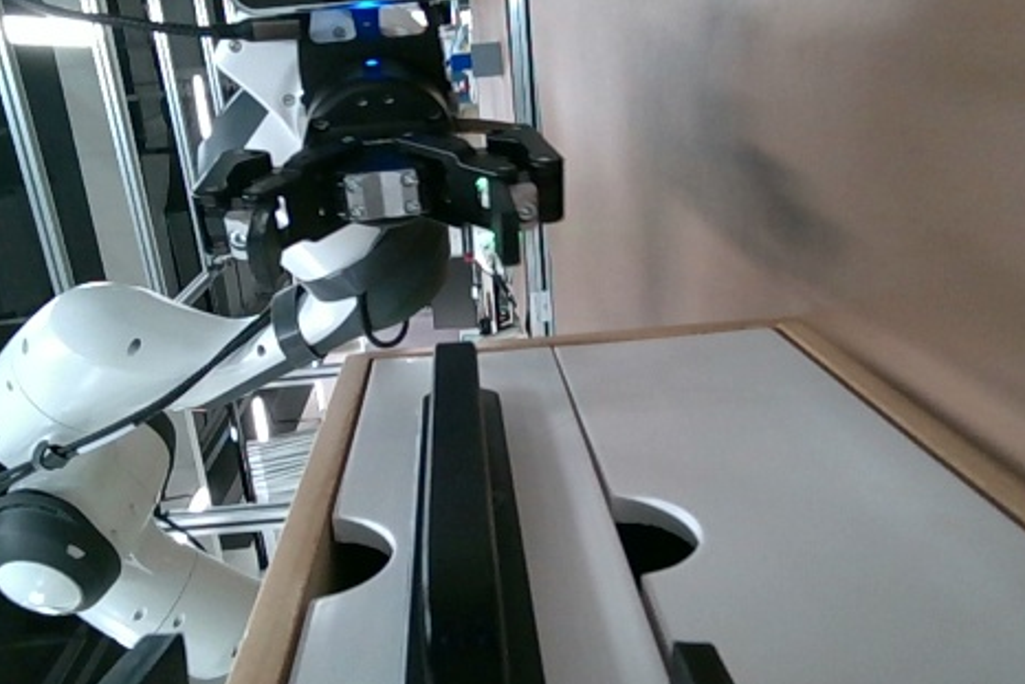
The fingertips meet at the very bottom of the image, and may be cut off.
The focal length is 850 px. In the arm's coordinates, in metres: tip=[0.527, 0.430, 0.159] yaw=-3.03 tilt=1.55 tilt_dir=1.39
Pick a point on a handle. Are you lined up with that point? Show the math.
Handle: pixel (469, 590)
Going straight down, the gripper lands at: (435, 660)
Gap right in the image ≈ -0.013 m, after correcting for the viewing angle (in raw pixels, the point is right of the landing spot)
Gap up in the image ≈ 0.007 m
Image right, in the arm's axes = (cos(yaw), sin(yaw)) = (cos(-3.03), sin(-3.03)) = (-0.994, -0.111)
Image up, in the arm's axes = (-sin(yaw), cos(yaw)) = (0.111, -0.994)
Move = gap right × image right + gap up × image up = -0.013 × (-0.994, -0.111) + 0.007 × (0.111, -0.994) = (0.014, -0.006) m
Target = tip + move = (0.527, 0.430) + (0.014, -0.006) = (0.541, 0.424) m
Length of the move = √(0.014² + (-0.006)²) = 0.015 m
Lined up (within 0.02 m)? 0.015 < 0.02, so yes
